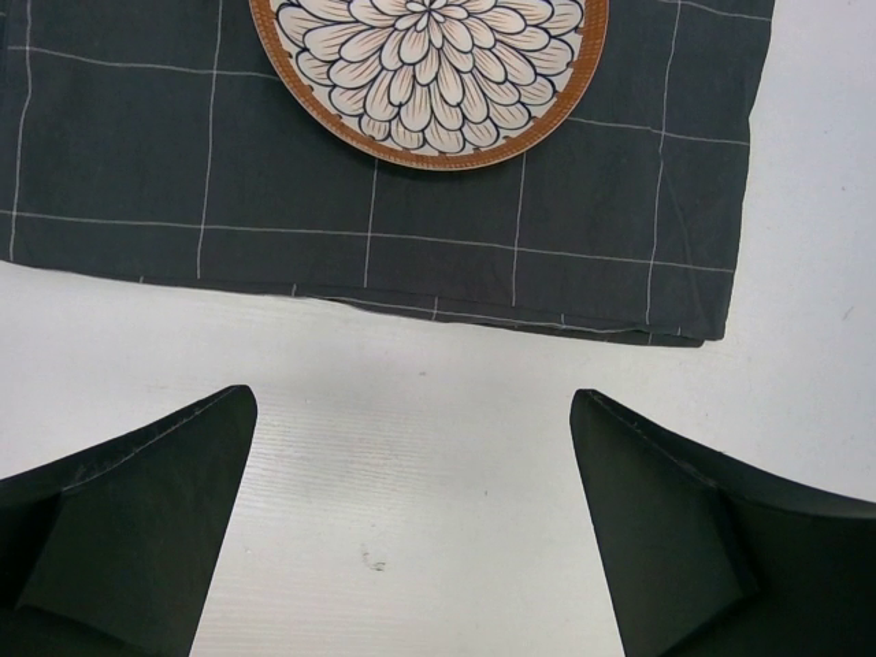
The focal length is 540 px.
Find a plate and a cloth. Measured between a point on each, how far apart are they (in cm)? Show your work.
Plate: pixel (427, 82), depth ≈ 32.5 cm
Cloth: pixel (162, 160), depth ≈ 30.3 cm
Gap in the image plane ≈ 16.1 cm
Depth gap = 32.5 − 30.3 = 2.2 cm
Straight-line distance = √(gap in the image plane² + depth gap²) = √(16.1² + 2.2²) = 16.2 cm
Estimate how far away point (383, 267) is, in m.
0.33
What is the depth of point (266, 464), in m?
0.33
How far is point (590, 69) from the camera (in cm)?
31.5
